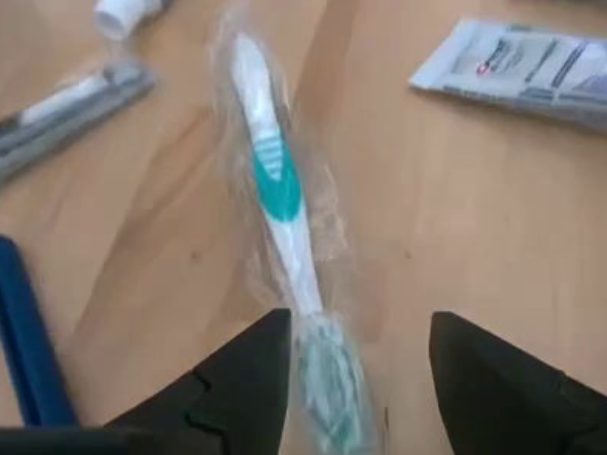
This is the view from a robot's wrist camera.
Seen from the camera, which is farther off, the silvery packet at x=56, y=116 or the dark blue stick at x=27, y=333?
the silvery packet
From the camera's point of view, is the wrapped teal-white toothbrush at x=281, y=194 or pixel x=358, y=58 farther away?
pixel x=358, y=58
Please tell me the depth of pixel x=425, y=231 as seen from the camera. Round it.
14 centimetres
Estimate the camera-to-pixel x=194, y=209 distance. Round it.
16 centimetres
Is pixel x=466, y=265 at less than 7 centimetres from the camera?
no
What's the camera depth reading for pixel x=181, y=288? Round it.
15 centimetres
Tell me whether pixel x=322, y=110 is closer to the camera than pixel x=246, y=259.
no
